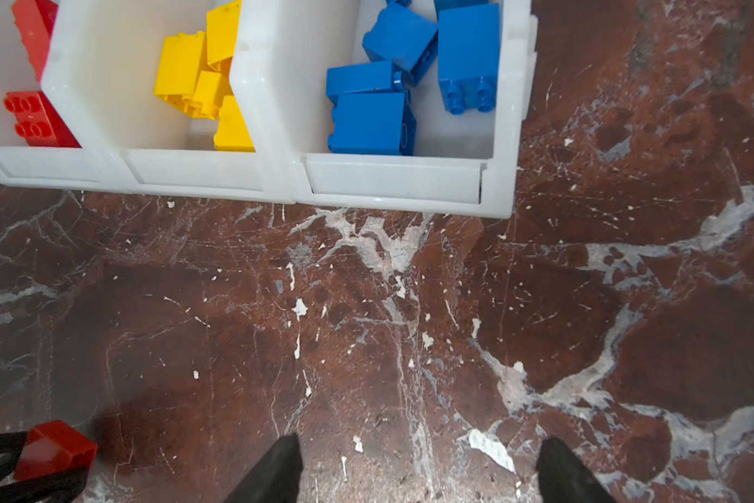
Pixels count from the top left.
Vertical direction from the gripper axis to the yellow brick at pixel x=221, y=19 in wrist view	up
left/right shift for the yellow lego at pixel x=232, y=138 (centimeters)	left by 11
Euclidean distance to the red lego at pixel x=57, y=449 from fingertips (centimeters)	26
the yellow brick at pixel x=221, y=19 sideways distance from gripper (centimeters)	left by 12
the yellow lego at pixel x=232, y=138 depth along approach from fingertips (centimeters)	16
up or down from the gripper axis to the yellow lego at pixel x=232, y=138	up
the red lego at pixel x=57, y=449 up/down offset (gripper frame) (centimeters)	down by 12
